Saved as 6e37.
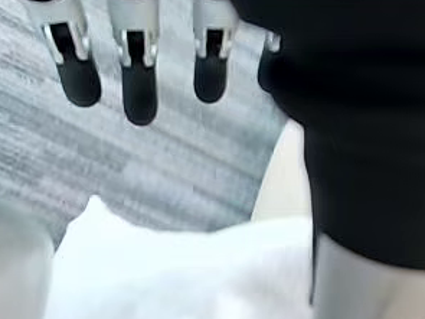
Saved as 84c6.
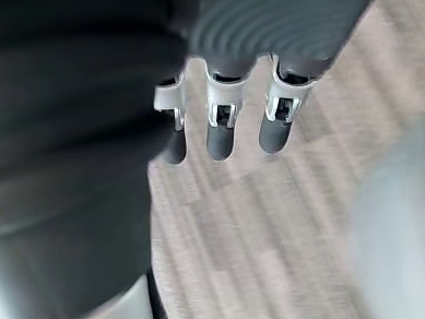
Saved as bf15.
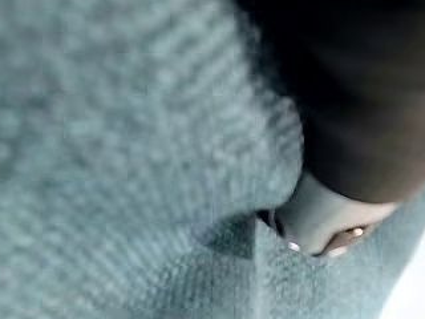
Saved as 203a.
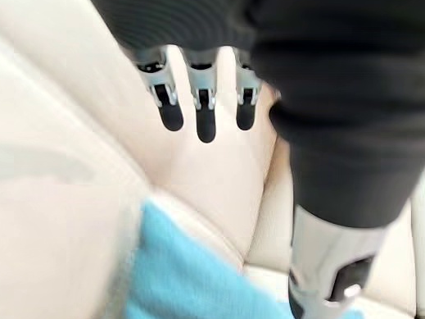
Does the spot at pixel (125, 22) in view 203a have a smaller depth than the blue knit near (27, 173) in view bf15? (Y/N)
N
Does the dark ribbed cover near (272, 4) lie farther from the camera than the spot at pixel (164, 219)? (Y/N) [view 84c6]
N
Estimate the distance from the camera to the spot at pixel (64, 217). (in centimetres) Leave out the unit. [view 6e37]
55.1
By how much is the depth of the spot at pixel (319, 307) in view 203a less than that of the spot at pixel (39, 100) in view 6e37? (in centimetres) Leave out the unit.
48.7
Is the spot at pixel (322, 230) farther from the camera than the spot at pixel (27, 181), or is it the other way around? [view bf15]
spot at pixel (322, 230)
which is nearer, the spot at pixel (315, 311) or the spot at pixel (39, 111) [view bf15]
spot at pixel (39, 111)
